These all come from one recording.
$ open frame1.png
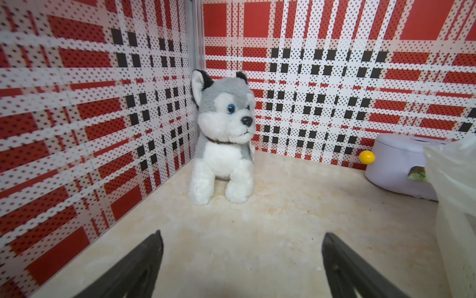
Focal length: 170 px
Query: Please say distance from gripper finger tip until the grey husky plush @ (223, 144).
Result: 209 millimetres.
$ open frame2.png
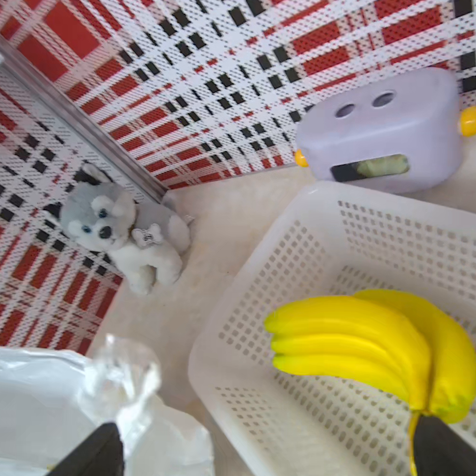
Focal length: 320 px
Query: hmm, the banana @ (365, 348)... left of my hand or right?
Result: Confirmed: right.
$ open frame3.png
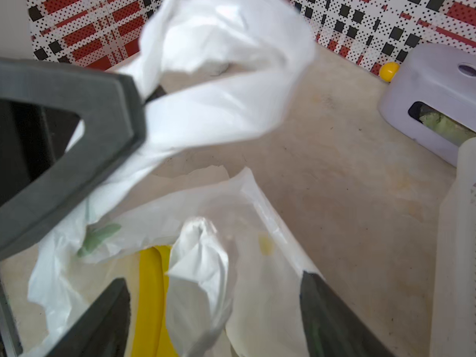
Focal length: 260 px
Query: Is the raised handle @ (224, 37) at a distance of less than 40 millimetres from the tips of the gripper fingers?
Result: no
